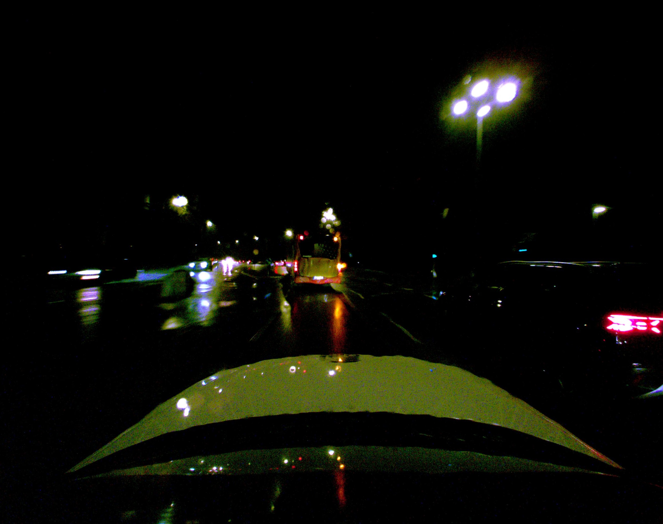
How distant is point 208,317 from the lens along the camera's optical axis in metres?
6.49

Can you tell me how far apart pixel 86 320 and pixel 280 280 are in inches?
527

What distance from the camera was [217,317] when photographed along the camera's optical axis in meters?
6.58

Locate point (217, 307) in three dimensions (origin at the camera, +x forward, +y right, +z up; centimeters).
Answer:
(783, -376, -146)

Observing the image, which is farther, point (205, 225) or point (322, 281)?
point (205, 225)

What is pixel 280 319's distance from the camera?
664 cm

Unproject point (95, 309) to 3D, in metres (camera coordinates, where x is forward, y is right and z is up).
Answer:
(7.17, -6.96, -1.39)

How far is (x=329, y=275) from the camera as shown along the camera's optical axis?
1317cm

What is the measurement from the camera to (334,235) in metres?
13.4

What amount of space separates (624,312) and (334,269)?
11.3m

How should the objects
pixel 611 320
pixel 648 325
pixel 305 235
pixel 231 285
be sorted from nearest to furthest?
pixel 648 325 < pixel 611 320 < pixel 305 235 < pixel 231 285

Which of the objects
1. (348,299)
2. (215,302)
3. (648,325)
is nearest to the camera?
(648,325)

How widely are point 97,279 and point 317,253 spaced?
485 inches

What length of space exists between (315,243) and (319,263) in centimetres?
105

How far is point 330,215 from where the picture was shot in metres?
39.4

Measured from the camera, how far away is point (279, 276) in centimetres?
2176

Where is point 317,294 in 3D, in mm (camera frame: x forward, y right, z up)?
(12908, -951, -1740)

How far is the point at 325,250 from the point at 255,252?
1065cm

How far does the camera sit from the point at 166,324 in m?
5.86

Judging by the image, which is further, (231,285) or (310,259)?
(231,285)

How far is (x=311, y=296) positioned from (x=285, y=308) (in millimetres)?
4985

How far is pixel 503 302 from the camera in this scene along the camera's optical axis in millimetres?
3689

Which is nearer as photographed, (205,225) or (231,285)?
(231,285)
